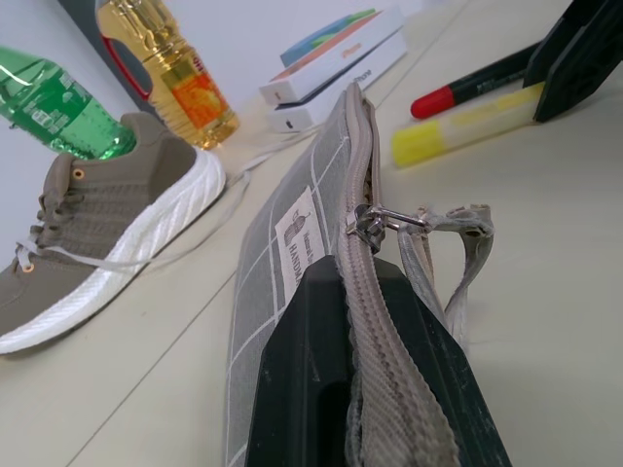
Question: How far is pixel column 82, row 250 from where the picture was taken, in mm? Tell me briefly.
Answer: Seen from the camera, pixel column 82, row 250 lies at a depth of 321 millimetres.

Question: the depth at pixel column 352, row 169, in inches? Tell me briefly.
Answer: The range from the camera to pixel column 352, row 169 is 4 inches.

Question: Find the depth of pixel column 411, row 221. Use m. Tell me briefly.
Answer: Pixel column 411, row 221 is at a depth of 0.08 metres.

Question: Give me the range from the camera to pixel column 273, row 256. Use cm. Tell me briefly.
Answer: Looking through the camera, pixel column 273, row 256 is about 15 centimetres away.

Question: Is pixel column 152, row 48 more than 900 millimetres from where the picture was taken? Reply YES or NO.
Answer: NO

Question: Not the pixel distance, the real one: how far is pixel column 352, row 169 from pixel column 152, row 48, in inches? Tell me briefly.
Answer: From pixel column 352, row 169 to pixel column 152, row 48 it is 20 inches.

